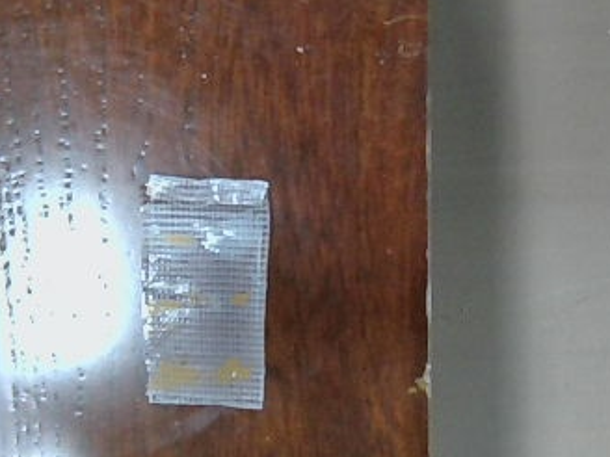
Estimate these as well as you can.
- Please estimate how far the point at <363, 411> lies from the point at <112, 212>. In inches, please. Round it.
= 3
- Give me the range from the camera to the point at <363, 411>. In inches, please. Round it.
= 8
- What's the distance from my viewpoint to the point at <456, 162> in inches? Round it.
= 16
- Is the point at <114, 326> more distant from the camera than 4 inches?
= yes
